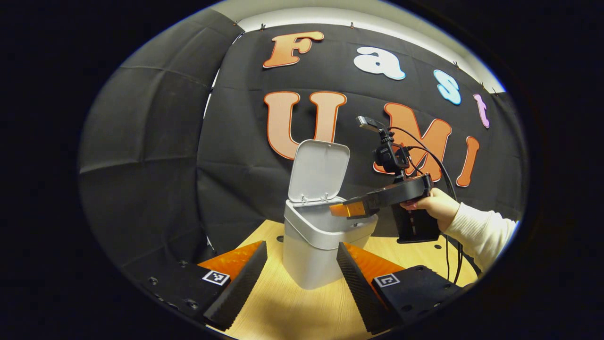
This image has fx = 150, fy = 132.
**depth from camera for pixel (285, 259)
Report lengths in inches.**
The depth is 16.9 in.

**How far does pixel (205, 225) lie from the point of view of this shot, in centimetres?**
Pixel (205, 225) sits about 65.9 cm away.

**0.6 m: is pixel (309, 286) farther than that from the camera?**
no

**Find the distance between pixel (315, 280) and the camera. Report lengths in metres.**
That's 0.316 m.

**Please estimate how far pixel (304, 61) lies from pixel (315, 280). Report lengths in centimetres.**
roughly 89.4 cm

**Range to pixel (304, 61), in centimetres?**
I'd estimate 48.4 cm.

